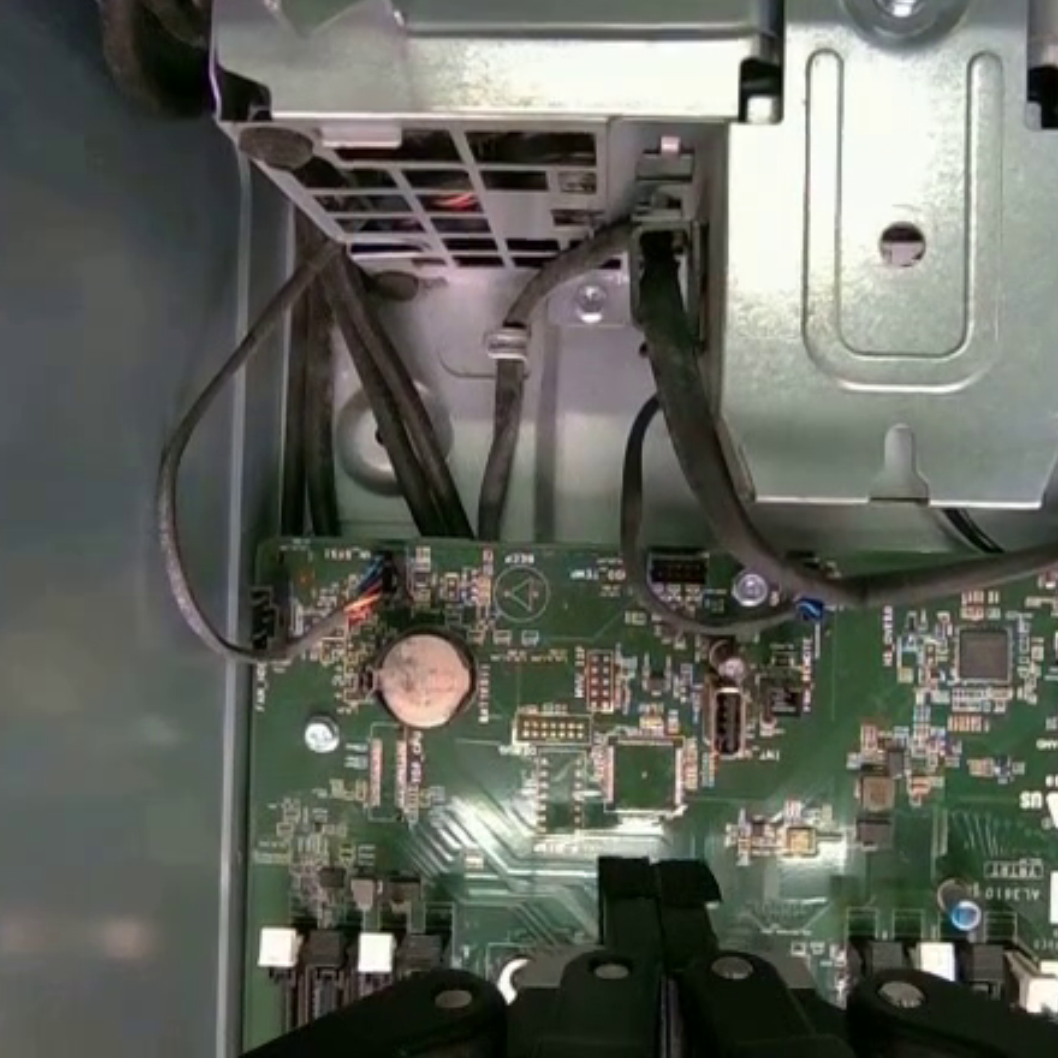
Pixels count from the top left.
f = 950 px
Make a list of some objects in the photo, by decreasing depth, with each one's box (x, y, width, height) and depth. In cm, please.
1. black cable: [301, 293, 38, 243], 22.8 cm
2. black cable: [479, 224, 153, 317], 22.8 cm
3. silver screw: [575, 284, 33, 41], 22.4 cm
4. black cable: [325, 245, 149, 294], 22.3 cm
5. black cable: [943, 507, 62, 48], 21.4 cm
6. silver screw: [303, 714, 38, 41], 21.1 cm
7. silver screw: [731, 570, 41, 38], 21.0 cm
8. black cable: [620, 399, 176, 238], 20.9 cm
9. silver screw: [880, 981, 46, 29], 9.7 cm

